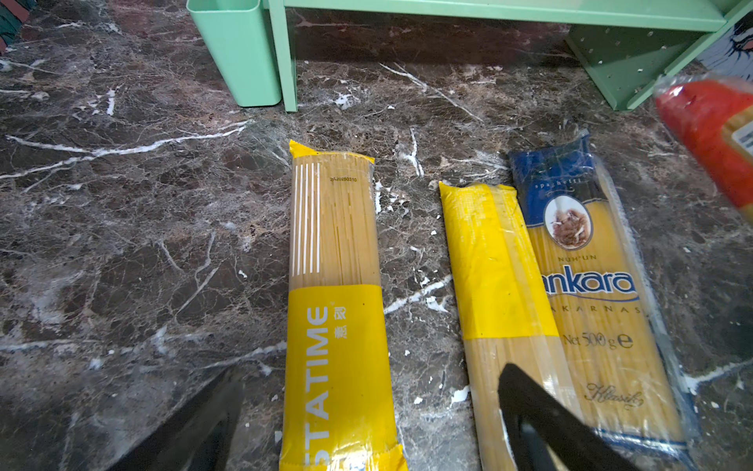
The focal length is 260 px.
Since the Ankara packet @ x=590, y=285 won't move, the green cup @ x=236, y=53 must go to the right in the image to meet it.
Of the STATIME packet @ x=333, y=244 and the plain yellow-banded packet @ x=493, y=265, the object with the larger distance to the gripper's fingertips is the plain yellow-banded packet.
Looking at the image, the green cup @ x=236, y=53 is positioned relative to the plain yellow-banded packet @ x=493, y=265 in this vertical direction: up.
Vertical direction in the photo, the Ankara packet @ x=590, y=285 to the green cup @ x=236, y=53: up.
